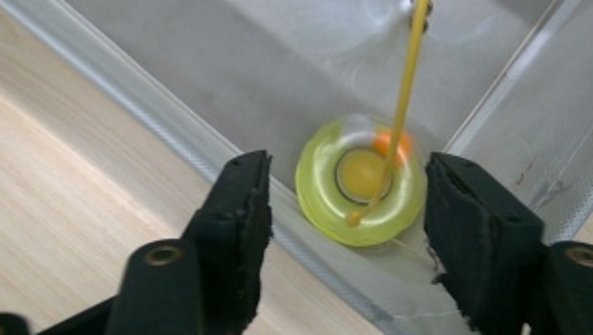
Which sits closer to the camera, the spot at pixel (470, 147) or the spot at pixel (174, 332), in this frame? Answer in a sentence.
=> The spot at pixel (174, 332) is nearer.
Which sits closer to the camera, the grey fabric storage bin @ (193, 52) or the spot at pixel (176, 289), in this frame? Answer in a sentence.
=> The spot at pixel (176, 289) is nearer.
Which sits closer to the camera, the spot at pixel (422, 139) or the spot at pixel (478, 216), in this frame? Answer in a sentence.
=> The spot at pixel (478, 216) is nearer.
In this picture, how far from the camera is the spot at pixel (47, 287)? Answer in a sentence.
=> It's about 13.7 inches away.
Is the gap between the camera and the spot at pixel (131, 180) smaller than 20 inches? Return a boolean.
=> true
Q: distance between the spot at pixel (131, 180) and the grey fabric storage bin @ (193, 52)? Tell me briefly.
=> 4.5 inches or so.
